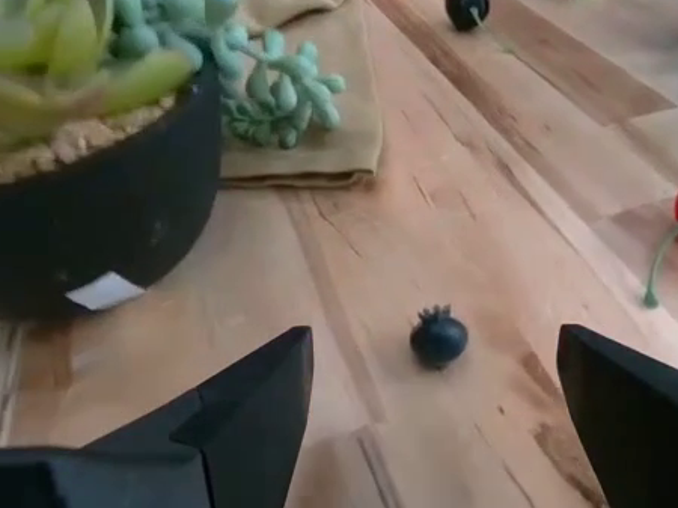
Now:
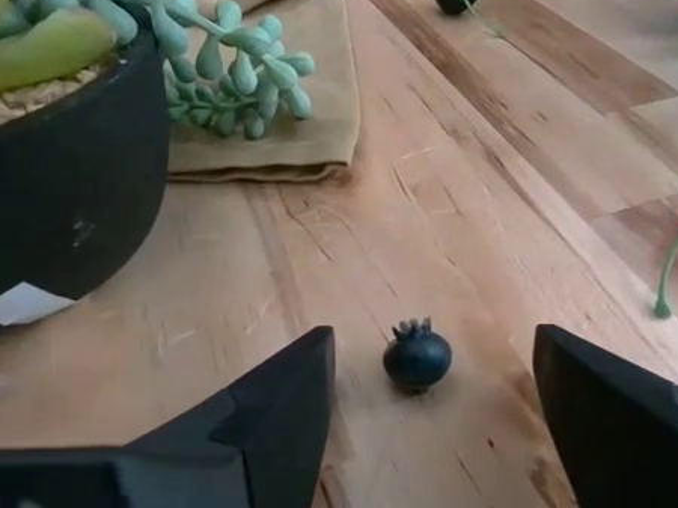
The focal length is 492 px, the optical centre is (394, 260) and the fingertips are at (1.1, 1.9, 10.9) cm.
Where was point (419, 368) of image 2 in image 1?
[440, 347]
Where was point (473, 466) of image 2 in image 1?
[486, 429]
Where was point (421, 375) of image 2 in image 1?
[442, 353]
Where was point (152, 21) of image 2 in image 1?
[214, 53]
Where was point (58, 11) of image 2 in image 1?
[150, 53]
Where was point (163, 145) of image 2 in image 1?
[217, 158]
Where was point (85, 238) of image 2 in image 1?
[161, 236]
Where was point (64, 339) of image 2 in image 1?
[134, 323]
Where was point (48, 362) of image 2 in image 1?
[123, 342]
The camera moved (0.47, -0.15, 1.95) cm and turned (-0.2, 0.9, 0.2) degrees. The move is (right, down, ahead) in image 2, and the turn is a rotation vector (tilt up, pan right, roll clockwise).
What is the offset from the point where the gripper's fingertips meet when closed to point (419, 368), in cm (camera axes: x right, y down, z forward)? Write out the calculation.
Match in image 1: (440, 347)
Lens distortion: small
Without the rotation = (440, 347) rotated by (0.2, -0.9, -0.2) degrees = (432, 345)
Disparity in y = 345 - 368 = -23 px
Pixels from centre = 345 - 260 = 85 px
Depth = (focal length × move down - pixels from centre × move ahead) / disparity = (492 × (-0.15) - 85 × 1.95) / (-23) = (-73.8 - 165.75) / (-23) = -239.55 / (-23) = 10.4 cm
Right of the camera = (x - centre x) × depth / focal length = (419 - 394) × 10.4 / 492 = 0.5 cm
Down from the camera = (y - centre y) × depth / focal length = (368 - 260) × 10.4 / 492 = 2.3 cm
From the fingertips = (right, down, depth) - fingertips = (0.5, 2.3, 10.4) - (1.1, 1.9, 10.9) = (-0.6, 0.4, -0.5) cm
Would the fingertips close on that exact spot? yes
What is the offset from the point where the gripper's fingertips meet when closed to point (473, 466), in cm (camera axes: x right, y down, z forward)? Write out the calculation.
Match in image 1: (486, 429)
Lens distortion: small
Without the rotation = (486, 429) rotated by (0.2, -0.9, -0.2) degrees = (479, 426)
Disparity in y = 426 - 466 = -40 px
Pixels from centre = 426 - 260 = 166 px
Depth = (focal length × move down - pixels from centre × move ahead) / disparity = (492 × (-0.15) - 166 × 1.95) / (-40) = (-73.8 - 323.7) / (-40) = -397.5 / (-40) = 9.9 cm
Right of the camera = (x - centre x) × depth / focal length = (473 - 394) × 9.9 / 492 = 1.6 cm
Down from the camera = (y - centre y) × depth / focal length = (466 - 260) × 9.9 / 492 = 4.1 cm
From the fingertips = (right, down, depth) - fingertips = (1.6, 4.1, 9.9) - (1.1, 1.9, 10.9) = (0.5, 2.2, -1.0) cm
Would the fingertips close on that exact spot? no
